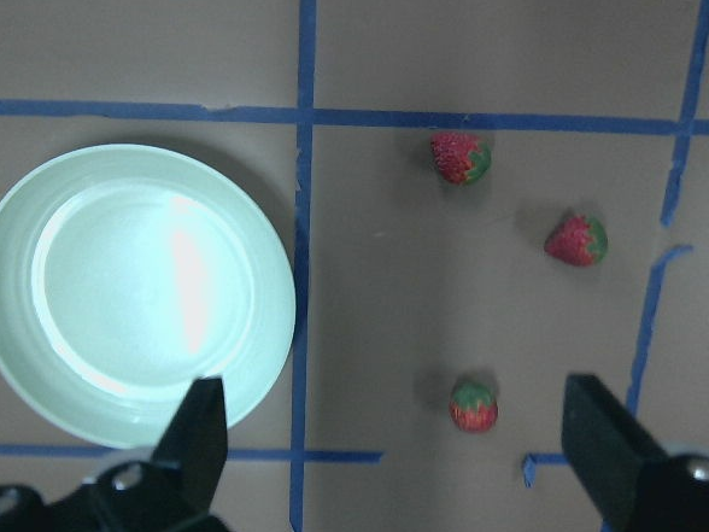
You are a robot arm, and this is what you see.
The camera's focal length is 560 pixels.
Which is closer to the camera if you compare the spot at pixel (x=256, y=246) and the spot at pixel (x=69, y=516)?
the spot at pixel (x=69, y=516)

Tell me how far it is between the spot at pixel (x=69, y=516) and the spot at pixel (x=256, y=246).
26.3 cm

What's the depth to the spot at pixel (x=53, y=130)?
34.4 cm

What's the camera's distance to the spot at pixel (x=54, y=128)?
34.3 cm

Please report the distance between the lens and the spot at pixel (x=42, y=209).
34.4 cm

